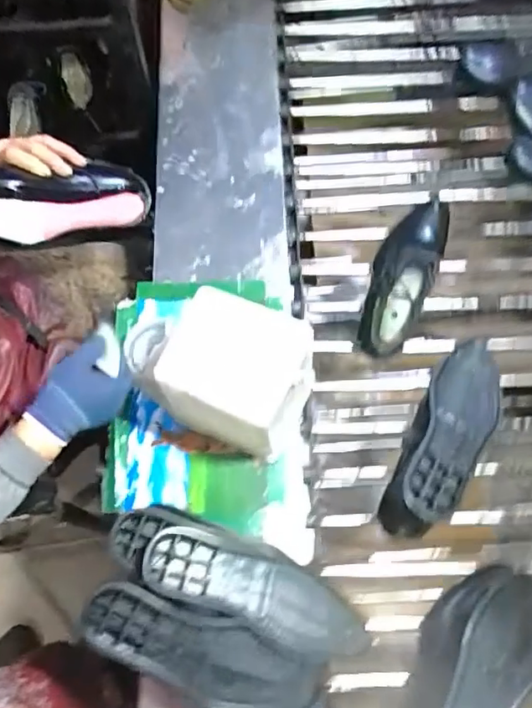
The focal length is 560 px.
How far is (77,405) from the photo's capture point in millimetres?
691

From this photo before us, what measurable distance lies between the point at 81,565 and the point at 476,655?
3.659 feet

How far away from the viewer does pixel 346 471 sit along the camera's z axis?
2.715 feet

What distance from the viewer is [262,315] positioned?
2.264 feet

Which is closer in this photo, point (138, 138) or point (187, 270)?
point (187, 270)

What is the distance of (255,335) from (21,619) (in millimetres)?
1172

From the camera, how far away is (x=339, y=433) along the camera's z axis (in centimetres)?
85.6

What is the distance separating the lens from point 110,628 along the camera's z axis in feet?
2.028

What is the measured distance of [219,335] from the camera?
0.682 metres

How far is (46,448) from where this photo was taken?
0.666 meters

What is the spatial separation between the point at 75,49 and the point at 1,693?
110.9cm

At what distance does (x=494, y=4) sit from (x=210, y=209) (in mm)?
734

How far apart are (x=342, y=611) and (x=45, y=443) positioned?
419 millimetres

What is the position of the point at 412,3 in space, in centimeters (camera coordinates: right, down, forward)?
(30.4, -72.4, 125.7)

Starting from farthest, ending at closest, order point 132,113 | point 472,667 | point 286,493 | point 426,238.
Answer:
1. point 132,113
2. point 426,238
3. point 286,493
4. point 472,667

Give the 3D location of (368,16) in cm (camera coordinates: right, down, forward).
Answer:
(21.8, -72.3, 129.7)

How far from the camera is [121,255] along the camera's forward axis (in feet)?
3.877

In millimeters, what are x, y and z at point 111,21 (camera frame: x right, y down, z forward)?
(-286, -601, 1077)

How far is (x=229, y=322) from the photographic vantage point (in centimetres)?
68.9

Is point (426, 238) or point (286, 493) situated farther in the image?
point (426, 238)

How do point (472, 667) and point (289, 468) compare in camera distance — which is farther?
point (289, 468)

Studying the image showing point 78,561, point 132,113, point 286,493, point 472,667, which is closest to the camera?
point 472,667

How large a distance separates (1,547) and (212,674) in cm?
99.2
